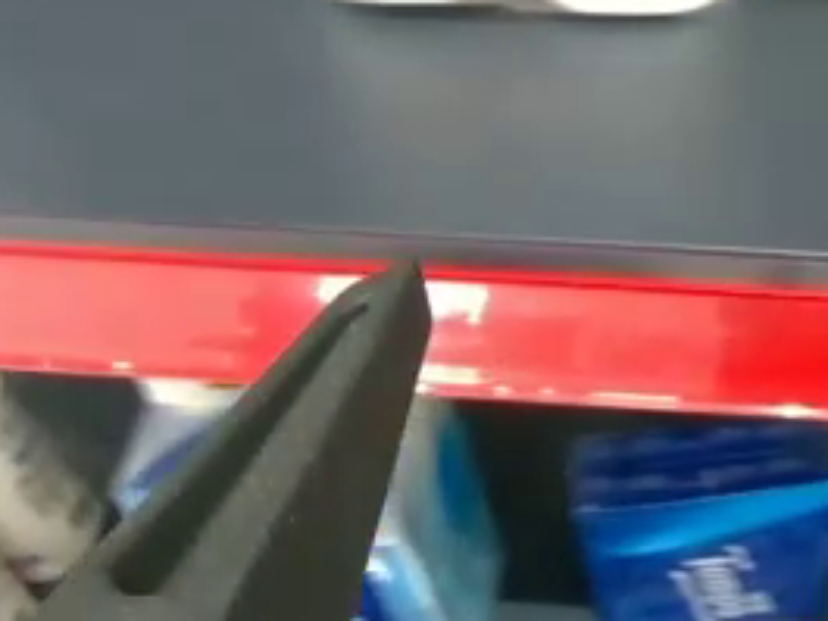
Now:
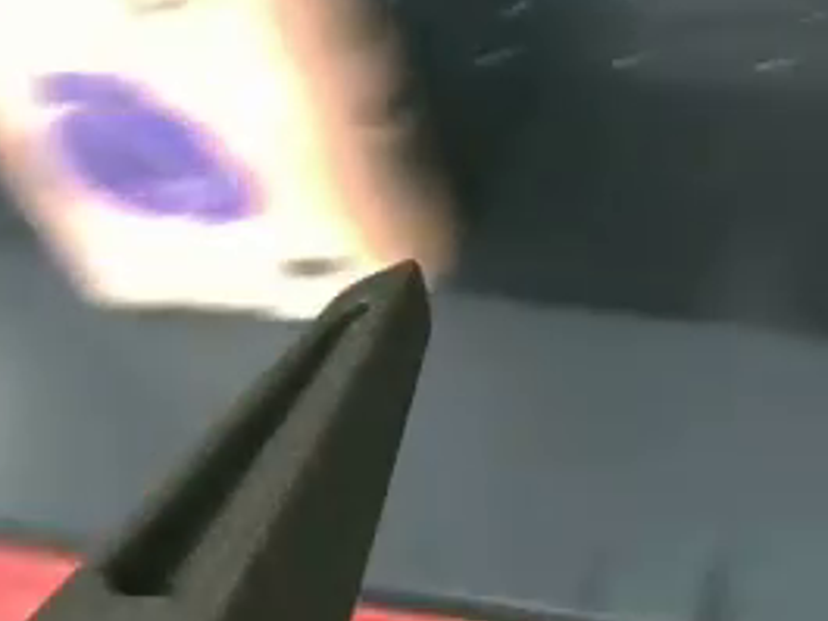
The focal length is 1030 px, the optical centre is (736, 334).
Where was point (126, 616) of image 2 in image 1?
on the gripper
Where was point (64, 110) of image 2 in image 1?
out of view
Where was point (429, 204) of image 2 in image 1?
out of view
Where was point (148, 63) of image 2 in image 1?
out of view
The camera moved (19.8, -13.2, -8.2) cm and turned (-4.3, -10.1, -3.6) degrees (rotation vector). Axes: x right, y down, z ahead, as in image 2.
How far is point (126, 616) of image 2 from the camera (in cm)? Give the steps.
In image 1: it moves with the camera, so can't triangulate
Estimated depth ≈ 7.5 cm
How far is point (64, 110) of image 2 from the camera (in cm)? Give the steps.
In image 1: out of view, so can't triangulate
Estimated depth ≈ 38.3 cm
